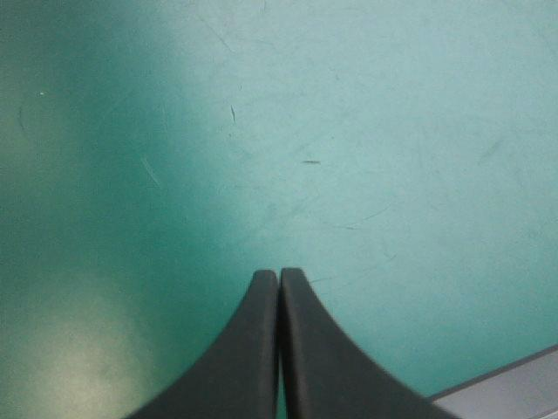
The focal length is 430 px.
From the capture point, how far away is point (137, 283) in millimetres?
220

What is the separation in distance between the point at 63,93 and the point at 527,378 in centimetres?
28.3

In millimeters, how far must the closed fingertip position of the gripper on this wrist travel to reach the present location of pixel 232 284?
105

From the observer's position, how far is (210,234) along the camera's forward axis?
0.743ft

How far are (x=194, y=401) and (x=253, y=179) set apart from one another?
0.175 m

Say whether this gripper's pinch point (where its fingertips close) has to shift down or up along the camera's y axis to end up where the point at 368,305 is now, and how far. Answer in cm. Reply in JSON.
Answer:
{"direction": "down", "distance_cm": 2.8}

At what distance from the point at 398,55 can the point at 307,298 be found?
196mm

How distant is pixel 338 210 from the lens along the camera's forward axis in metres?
0.230

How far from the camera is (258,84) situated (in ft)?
0.807

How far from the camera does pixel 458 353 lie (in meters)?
0.215

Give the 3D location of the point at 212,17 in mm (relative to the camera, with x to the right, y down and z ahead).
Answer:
(-37, -100, 255)

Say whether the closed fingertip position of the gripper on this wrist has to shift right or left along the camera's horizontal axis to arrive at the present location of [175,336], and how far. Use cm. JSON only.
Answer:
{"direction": "left", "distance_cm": 5.1}

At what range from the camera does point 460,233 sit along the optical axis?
0.749ft

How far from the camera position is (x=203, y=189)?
0.232 m

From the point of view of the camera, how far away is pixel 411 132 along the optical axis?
24.1cm

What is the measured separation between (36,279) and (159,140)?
9.4 cm

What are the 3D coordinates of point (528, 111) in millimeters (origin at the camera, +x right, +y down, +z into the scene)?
(142, -43, 244)

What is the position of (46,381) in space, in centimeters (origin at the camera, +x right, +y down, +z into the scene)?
(-11.0, 9.3, 21.0)

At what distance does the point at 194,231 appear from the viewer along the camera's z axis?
227 mm

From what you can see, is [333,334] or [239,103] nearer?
[333,334]

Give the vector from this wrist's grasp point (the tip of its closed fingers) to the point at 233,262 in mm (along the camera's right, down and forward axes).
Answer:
(-24, 7, 103)

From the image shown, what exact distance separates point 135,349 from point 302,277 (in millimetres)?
140

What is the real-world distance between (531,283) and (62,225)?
9.59 inches

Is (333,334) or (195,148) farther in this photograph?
(195,148)

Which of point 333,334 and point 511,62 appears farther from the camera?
point 511,62
